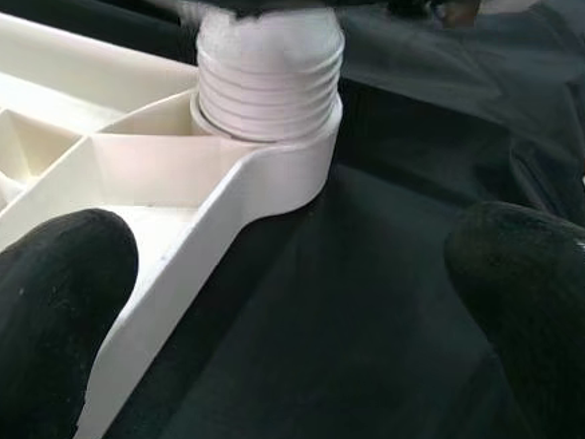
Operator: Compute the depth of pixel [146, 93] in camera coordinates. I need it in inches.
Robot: 8.5
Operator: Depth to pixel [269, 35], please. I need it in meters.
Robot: 0.156
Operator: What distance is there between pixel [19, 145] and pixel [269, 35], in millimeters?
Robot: 103
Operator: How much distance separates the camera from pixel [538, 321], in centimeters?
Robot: 7.9
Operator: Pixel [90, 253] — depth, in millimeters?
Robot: 80
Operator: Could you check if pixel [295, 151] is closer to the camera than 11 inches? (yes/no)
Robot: Yes.
